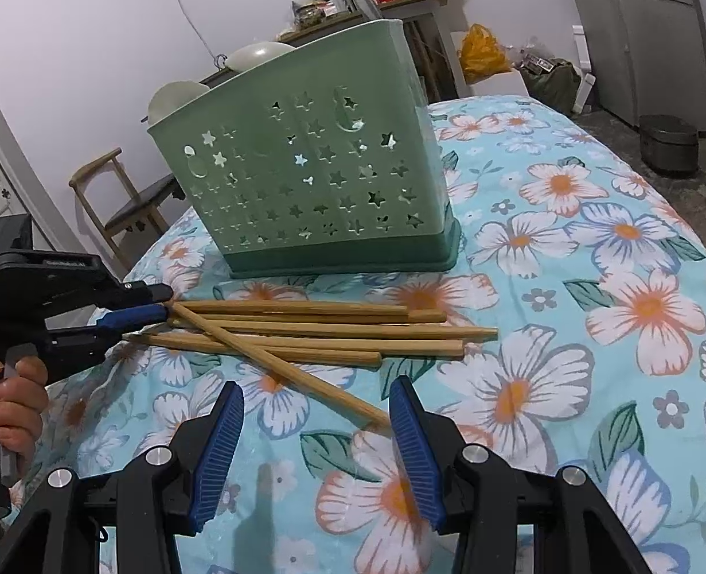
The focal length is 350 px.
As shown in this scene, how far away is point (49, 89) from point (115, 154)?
539 mm

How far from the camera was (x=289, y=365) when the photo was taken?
168mm

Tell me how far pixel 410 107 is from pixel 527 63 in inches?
77.35

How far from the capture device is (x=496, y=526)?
54 mm

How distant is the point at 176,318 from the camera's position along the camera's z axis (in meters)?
0.239

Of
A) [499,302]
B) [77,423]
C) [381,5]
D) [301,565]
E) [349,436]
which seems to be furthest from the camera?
[381,5]

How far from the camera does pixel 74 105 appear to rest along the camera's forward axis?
1163 millimetres

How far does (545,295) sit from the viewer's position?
158mm

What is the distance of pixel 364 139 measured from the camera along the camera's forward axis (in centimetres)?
17.2

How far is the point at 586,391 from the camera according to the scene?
0.373 ft

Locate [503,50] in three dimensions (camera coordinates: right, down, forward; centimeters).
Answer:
(86.6, -129.1, 149.5)

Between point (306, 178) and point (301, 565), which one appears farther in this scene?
point (306, 178)

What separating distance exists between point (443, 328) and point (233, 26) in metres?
2.669

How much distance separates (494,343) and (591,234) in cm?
10.0

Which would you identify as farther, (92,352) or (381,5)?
(381,5)

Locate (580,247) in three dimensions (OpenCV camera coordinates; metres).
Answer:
(0.130, -0.023, 0.170)

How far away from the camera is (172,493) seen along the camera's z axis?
0.056m

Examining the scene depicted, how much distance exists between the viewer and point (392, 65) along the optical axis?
0.140m

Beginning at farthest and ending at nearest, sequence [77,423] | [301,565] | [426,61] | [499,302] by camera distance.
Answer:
[426,61] → [77,423] → [499,302] → [301,565]

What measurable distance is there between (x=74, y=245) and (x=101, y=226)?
203 millimetres

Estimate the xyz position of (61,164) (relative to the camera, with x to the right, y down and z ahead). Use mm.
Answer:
(-1315, -595, 1143)

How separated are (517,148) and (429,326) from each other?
0.678ft

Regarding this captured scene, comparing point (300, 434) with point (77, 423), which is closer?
point (300, 434)
